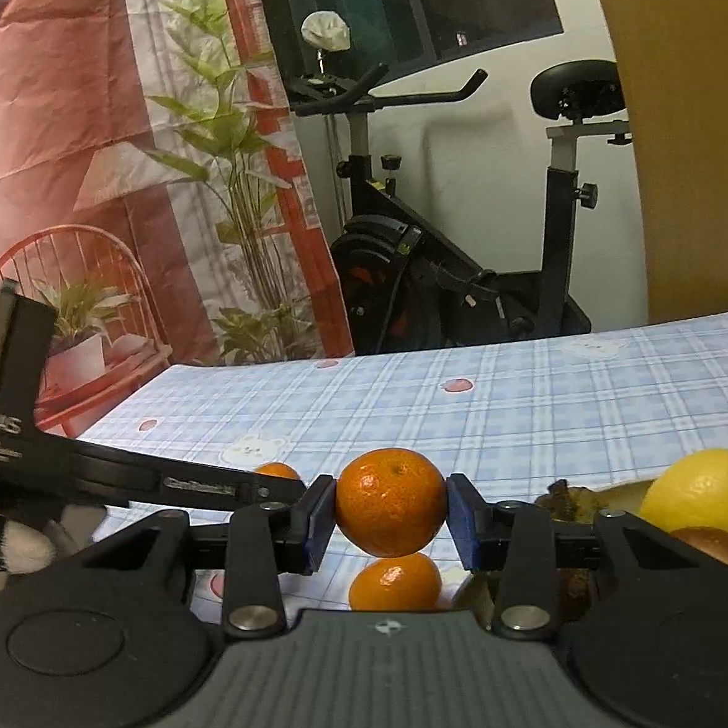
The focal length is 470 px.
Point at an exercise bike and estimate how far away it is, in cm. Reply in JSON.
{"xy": [414, 290], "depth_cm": 121.0}
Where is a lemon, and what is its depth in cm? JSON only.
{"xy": [717, 488], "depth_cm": 14.6}
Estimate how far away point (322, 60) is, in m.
1.431
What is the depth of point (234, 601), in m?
0.060
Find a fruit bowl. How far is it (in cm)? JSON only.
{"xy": [476, 592], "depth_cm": 17.8}
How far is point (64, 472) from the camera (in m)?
0.143
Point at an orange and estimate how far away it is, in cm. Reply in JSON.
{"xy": [390, 494], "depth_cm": 12.1}
